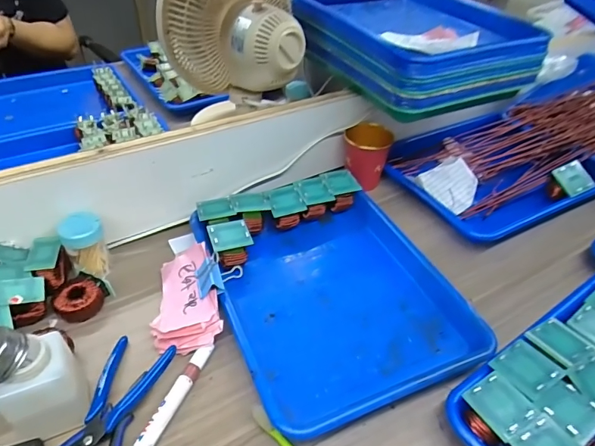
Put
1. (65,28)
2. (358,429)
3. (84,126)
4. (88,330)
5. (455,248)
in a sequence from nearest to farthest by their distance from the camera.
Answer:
(358,429), (88,330), (455,248), (84,126), (65,28)

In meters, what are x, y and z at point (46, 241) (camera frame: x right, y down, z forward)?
(-0.287, 0.021, 0.473)

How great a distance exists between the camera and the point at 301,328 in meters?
0.467

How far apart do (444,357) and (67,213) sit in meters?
0.445

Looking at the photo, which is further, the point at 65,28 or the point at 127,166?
the point at 65,28

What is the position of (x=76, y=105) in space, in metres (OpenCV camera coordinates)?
(-0.462, -0.245, 0.874)

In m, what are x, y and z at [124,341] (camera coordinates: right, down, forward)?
(-0.181, 0.124, 0.432)

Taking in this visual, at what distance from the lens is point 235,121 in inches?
21.67

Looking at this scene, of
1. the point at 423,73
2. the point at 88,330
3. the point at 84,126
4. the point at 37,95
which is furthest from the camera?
the point at 37,95

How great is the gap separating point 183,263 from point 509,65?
501 mm

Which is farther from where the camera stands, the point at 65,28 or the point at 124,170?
the point at 65,28

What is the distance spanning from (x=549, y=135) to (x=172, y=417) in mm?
745

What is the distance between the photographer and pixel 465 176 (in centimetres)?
61.6

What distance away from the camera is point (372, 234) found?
0.585 meters

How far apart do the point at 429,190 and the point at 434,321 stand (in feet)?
0.728

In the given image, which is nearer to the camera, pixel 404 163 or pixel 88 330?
pixel 88 330

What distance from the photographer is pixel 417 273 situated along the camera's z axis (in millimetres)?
521

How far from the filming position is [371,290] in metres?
0.517

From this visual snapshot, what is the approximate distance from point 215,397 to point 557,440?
0.293 metres

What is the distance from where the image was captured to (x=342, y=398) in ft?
1.319

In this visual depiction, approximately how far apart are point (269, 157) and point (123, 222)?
0.708 feet

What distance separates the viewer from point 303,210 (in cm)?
56.4

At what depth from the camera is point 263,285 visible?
0.503 meters
